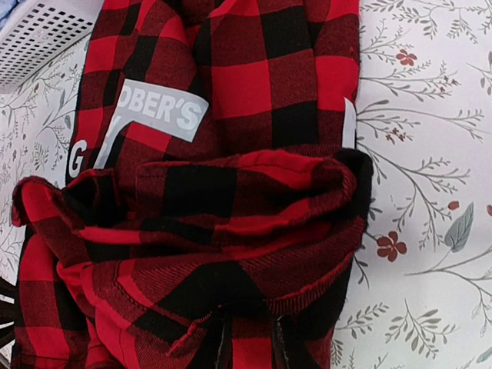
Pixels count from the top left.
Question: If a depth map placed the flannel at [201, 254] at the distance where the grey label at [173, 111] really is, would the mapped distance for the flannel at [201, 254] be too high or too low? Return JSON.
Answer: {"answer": "too high"}

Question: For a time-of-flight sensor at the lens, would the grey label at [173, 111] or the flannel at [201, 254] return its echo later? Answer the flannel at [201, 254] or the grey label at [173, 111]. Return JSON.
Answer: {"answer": "the grey label"}

